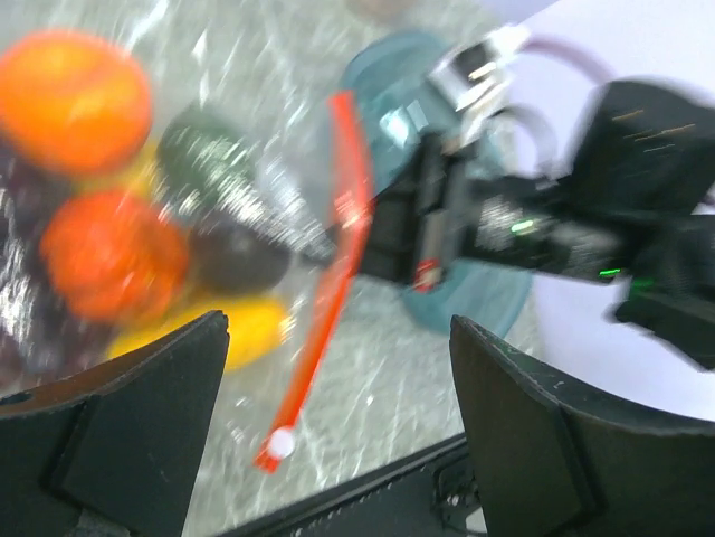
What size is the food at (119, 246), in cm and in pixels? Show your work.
Actual span: about 7.1 cm
Opposite edges: (81, 316), (144, 202)
Apparent span = sqrt((144 - 81)^2 + (316 - 202)^2) = 130 px
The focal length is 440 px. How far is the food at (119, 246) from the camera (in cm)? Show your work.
Distance from the camera = focal length * actual span / apparent span = 440 * 7.1 / 130 = 24.0 cm
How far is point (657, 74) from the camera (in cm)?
67.7
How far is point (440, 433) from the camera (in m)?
0.551
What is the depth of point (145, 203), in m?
0.249
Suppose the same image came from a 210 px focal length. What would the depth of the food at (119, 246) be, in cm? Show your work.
Distance from the camera = focal length * actual span / apparent span = 210 * 7.1 / 130 = 11.5 cm
